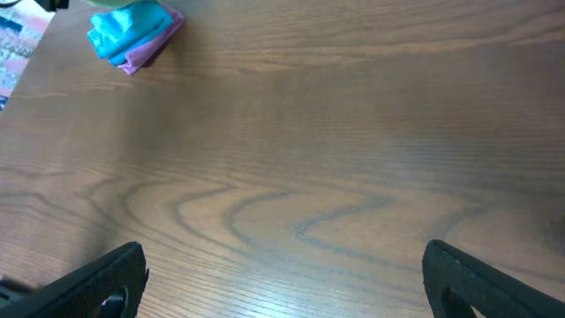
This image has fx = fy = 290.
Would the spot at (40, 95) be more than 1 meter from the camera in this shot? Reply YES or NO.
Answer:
NO.
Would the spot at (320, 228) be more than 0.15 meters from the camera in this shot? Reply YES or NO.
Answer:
YES.
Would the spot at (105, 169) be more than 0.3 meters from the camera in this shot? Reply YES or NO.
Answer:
YES.
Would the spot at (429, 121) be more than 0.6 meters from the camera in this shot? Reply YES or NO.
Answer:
NO.
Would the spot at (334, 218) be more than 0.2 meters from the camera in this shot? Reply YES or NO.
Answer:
YES.
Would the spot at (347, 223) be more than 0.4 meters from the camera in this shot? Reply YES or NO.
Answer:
NO.
